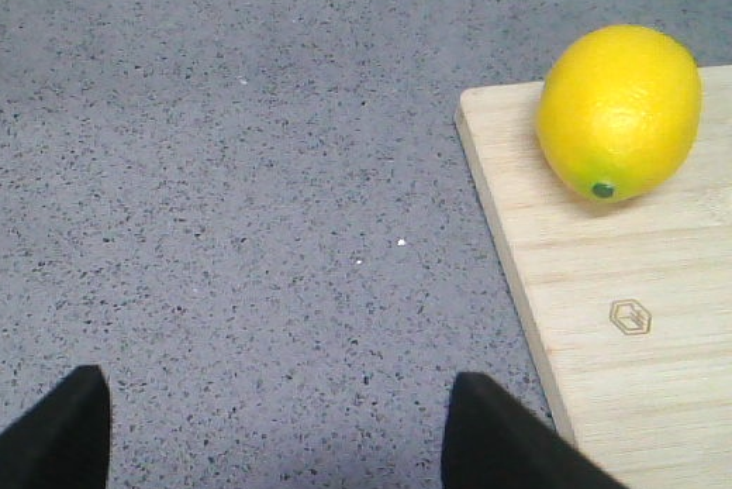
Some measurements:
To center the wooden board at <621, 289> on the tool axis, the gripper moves 15 cm right and 6 cm down.
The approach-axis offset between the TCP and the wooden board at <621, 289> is 18 cm.
